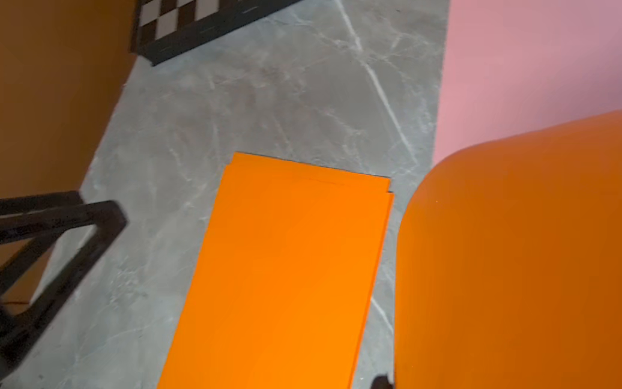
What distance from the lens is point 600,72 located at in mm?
301

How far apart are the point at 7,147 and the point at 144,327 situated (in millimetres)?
313

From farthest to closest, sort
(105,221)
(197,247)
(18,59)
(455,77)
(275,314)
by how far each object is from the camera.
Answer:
1. (18,59)
2. (197,247)
3. (275,314)
4. (455,77)
5. (105,221)

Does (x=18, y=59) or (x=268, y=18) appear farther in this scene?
(x=18, y=59)

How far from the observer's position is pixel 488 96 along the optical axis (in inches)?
13.88

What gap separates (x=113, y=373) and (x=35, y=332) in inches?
13.53

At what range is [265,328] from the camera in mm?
429

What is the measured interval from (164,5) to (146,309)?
1.244 ft

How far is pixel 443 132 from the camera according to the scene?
14.55 inches

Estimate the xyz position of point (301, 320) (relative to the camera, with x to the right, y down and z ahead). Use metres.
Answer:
(-0.005, 0.112, 0.408)

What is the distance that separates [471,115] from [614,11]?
0.500 ft

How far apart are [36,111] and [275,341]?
474mm

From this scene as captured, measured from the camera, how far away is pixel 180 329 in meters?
0.49

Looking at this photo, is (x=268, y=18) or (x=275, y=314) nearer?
(x=275, y=314)

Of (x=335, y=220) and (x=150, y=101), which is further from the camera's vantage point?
(x=150, y=101)

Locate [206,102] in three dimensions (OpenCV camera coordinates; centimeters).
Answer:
(-12.9, -11.5, 56.5)

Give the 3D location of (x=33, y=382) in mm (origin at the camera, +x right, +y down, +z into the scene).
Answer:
(-331, 214, 602)

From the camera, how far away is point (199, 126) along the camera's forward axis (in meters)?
0.56

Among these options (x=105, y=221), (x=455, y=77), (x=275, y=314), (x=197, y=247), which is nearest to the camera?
(x=105, y=221)

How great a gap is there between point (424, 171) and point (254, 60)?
0.28 meters

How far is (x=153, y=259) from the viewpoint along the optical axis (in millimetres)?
542

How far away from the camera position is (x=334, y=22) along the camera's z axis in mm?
479

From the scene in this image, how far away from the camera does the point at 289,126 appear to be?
47.8 cm
